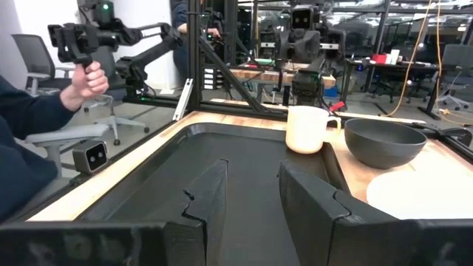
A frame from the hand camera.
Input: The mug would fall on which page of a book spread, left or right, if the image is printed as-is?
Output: right
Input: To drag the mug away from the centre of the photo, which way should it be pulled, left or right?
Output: right
